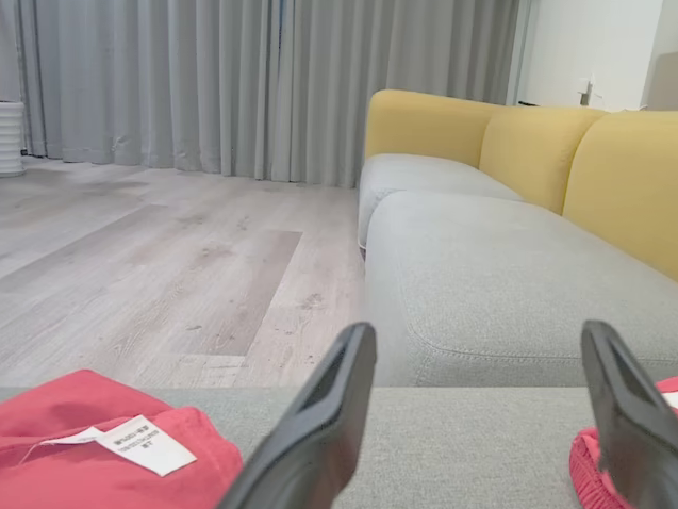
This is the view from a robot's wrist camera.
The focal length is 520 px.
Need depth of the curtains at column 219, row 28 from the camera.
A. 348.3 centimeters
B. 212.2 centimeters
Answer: A
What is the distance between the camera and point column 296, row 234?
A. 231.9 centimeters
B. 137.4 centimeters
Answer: A
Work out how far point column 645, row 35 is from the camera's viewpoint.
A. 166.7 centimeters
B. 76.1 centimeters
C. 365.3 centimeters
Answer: A
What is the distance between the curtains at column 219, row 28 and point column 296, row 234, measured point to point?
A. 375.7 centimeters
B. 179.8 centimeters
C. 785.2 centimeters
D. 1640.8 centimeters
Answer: B
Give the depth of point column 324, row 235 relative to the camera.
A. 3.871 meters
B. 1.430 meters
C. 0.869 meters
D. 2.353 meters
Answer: D
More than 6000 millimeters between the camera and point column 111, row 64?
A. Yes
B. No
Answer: B
